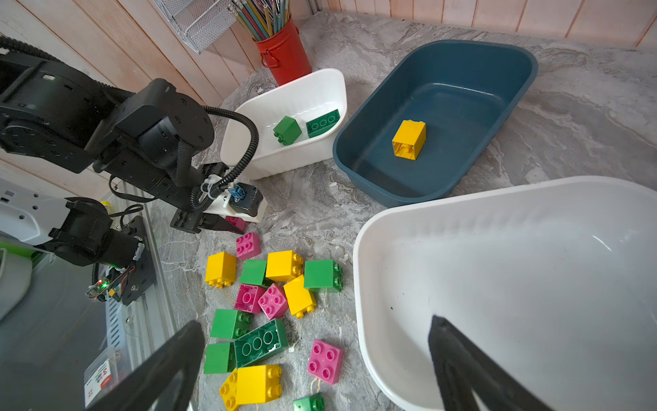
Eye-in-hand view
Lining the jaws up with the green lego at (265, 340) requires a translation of 5.6 centimeters to the left and 18.2 centimeters down.
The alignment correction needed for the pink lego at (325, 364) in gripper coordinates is 1.5 centimeters to the right and 17.0 centimeters down.
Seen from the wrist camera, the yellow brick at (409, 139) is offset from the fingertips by 13.7 centimeters to the right.
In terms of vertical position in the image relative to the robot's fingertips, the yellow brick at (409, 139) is further up.
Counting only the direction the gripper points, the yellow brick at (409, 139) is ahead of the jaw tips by 25.8 centimeters.
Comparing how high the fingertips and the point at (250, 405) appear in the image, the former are higher.
